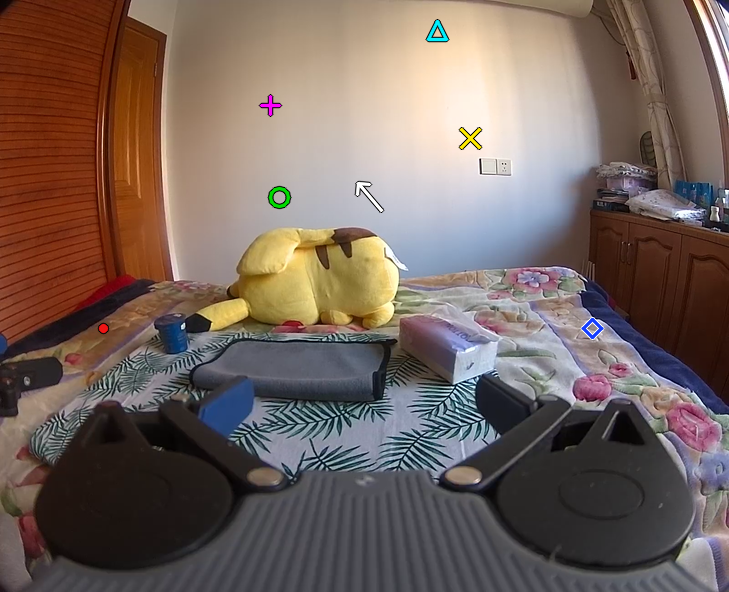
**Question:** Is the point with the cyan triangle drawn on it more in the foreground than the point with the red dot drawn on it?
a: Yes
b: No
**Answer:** b

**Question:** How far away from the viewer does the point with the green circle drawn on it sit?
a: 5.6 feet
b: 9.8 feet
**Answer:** a

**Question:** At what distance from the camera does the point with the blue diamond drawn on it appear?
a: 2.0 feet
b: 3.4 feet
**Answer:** a

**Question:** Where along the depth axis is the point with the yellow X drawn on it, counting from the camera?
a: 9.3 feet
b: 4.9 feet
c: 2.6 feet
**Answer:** b

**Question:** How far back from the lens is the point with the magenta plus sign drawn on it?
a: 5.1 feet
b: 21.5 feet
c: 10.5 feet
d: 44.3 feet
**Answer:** a

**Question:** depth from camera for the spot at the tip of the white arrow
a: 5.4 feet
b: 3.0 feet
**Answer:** a

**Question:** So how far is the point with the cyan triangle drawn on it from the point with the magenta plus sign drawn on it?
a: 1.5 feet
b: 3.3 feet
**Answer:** b

